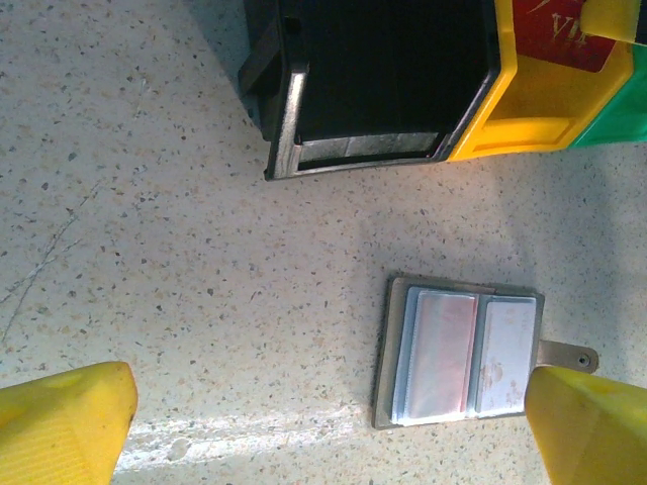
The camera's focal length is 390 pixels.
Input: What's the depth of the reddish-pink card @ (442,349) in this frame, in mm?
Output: 279 millimeters
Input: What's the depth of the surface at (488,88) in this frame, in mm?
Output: 212 millimeters
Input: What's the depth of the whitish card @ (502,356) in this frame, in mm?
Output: 306 millimeters
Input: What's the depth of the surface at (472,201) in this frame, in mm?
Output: 303 millimeters
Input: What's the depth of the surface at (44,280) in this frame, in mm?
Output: 188 millimeters
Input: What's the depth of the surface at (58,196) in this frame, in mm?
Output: 190 millimeters
